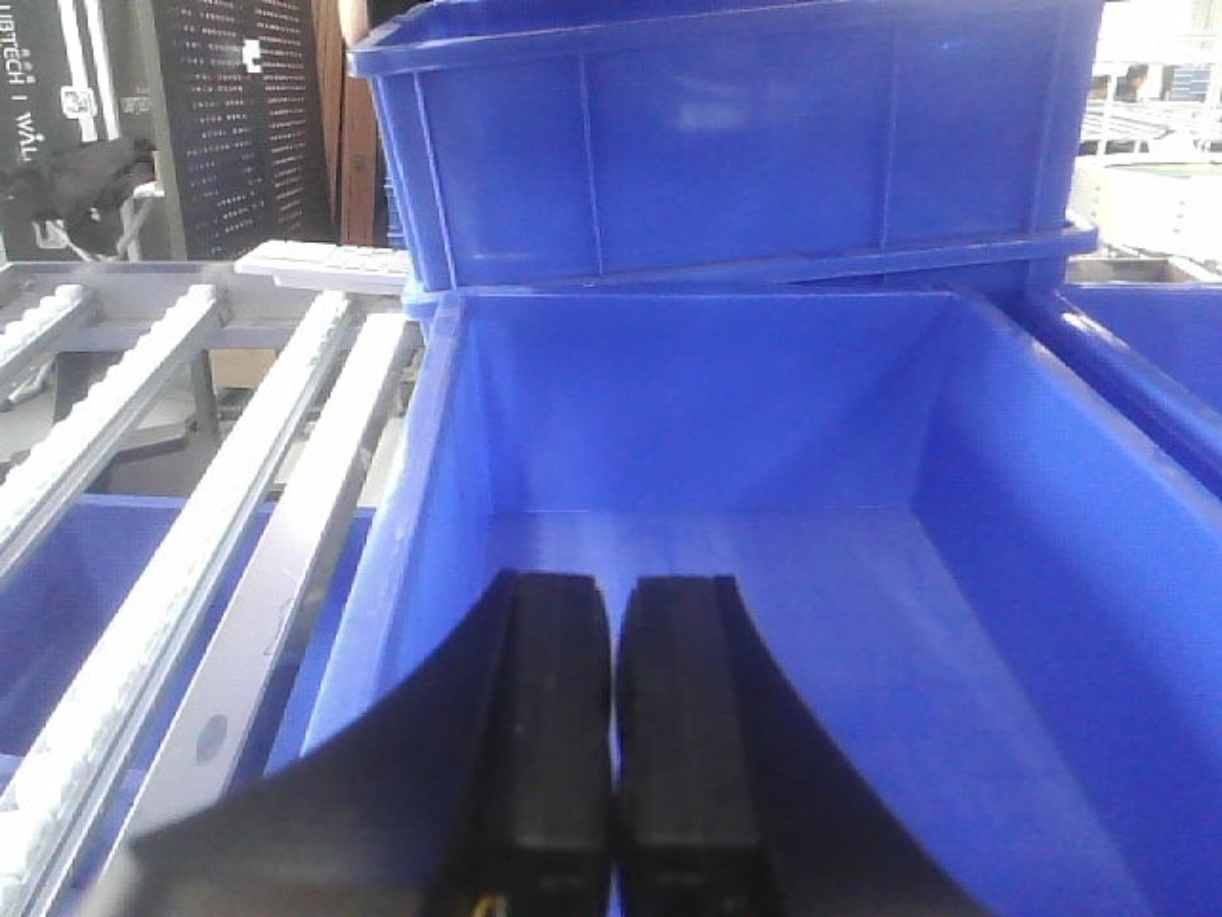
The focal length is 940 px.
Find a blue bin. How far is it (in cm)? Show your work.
Location: (684, 138)
Edges: (386, 145), (1075, 145)
Apparent span = 1075 - 386 = 689 px
Physical span ≈ 43.0 cm
Distance = focal length × physical span / apparent span = 940 × 43.0 / 689 = 58.7 cm
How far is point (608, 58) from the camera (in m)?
0.557
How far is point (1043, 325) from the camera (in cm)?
60.0
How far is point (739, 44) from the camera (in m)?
0.561
